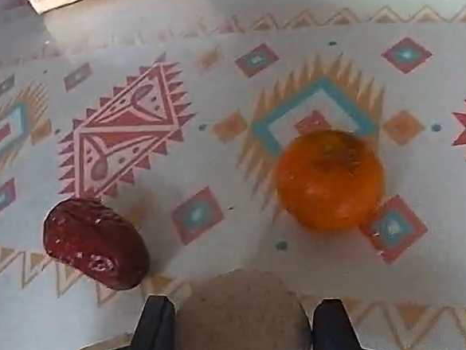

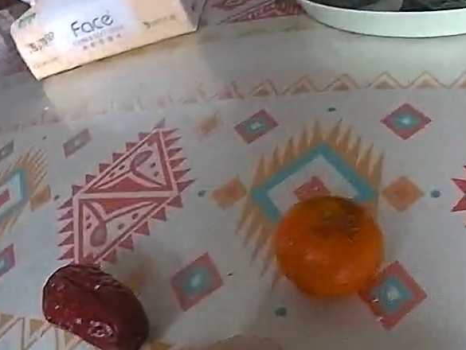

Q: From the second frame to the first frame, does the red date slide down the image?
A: no
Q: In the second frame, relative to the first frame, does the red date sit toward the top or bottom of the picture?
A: bottom
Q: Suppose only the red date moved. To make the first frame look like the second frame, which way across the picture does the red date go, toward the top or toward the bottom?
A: toward the bottom
